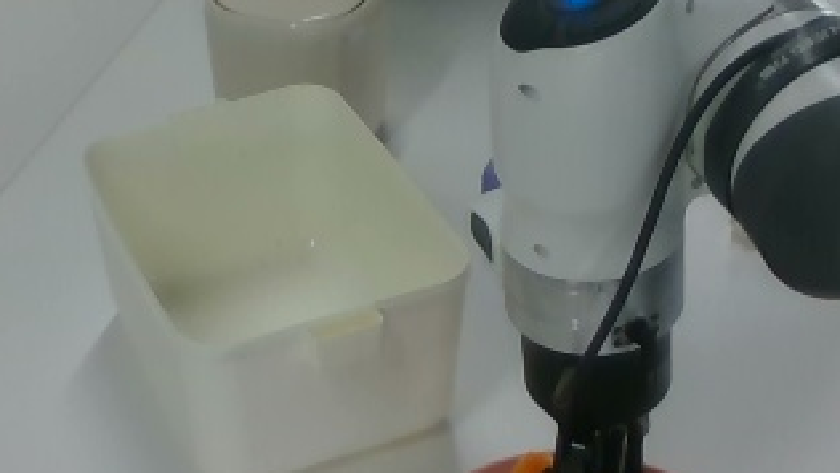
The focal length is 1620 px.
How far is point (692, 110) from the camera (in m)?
0.727
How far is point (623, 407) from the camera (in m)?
0.800
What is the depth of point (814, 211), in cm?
65.3
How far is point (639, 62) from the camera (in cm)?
68.2
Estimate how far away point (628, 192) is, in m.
0.713
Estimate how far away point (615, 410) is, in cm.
80.1
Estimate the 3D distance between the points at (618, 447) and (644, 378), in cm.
5.7
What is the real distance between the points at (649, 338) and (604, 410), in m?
0.060
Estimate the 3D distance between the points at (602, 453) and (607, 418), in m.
0.029
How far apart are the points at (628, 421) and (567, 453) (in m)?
0.038
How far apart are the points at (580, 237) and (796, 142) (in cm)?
11.0
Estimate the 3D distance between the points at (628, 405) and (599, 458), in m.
0.038
